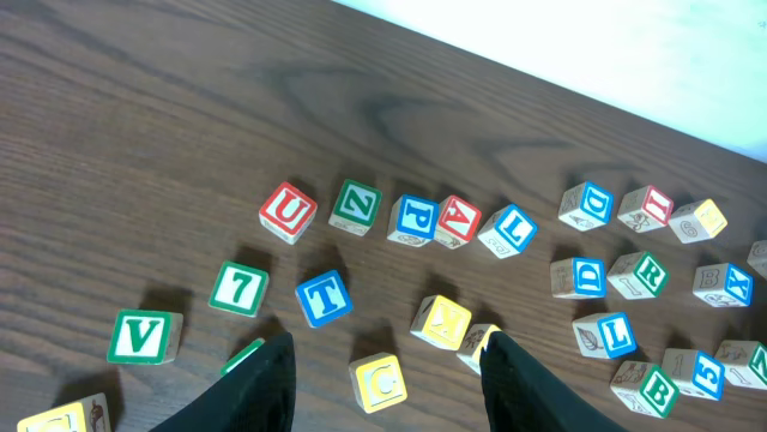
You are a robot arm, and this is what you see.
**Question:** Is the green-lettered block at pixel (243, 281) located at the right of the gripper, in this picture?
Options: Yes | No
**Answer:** No

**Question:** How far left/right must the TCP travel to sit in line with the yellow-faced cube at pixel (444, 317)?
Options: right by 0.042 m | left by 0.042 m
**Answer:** right by 0.042 m

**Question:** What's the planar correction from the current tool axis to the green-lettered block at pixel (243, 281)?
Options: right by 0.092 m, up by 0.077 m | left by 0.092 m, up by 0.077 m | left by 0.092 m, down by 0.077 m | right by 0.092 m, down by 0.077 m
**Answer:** left by 0.092 m, down by 0.077 m

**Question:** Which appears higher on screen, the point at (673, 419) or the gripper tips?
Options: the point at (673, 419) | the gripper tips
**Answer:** the gripper tips

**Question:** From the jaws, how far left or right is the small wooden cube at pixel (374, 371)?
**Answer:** left by 0.007 m

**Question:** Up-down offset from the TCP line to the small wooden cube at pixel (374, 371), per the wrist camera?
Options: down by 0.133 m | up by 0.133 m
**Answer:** down by 0.133 m

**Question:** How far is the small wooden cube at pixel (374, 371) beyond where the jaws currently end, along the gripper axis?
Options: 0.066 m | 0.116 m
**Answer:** 0.116 m

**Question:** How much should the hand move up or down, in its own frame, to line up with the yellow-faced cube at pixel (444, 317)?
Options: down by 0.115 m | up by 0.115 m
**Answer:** down by 0.115 m

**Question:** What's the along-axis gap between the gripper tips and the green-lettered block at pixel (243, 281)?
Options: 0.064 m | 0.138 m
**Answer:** 0.138 m

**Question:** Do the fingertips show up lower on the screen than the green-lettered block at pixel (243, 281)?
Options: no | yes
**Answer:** yes

